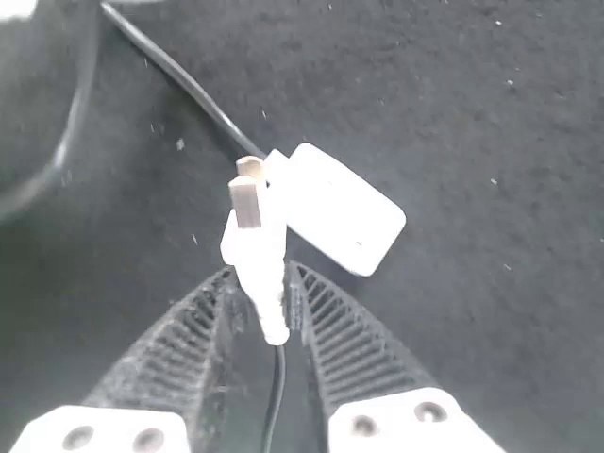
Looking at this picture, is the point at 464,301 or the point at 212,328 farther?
the point at 464,301

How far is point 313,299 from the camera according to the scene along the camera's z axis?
11.3 cm

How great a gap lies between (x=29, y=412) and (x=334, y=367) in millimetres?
137

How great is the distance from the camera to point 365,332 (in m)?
0.098

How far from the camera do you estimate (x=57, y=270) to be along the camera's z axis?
167 mm

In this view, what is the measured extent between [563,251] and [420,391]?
0.143 meters

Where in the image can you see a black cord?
(178,80)

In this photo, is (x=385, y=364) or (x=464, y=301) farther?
(x=464, y=301)

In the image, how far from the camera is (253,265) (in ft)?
0.381

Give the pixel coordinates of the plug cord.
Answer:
(274, 396)

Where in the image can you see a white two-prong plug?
(252, 251)

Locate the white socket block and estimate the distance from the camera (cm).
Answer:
[340, 212], 16.2 cm

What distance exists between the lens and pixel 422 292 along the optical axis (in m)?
0.179

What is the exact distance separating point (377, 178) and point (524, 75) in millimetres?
83

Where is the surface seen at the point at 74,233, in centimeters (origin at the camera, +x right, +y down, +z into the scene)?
(-8.7, 0.6, 16.9)

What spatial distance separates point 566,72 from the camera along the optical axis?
0.196 meters

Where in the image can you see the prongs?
[248,200]

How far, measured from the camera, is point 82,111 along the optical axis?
0.572 ft

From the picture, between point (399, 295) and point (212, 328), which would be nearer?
point (212, 328)

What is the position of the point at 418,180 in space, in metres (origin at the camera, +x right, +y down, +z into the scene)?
(0.052, -0.017, 0.184)

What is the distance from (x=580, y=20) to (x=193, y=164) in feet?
0.626

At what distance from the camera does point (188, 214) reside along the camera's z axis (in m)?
0.174
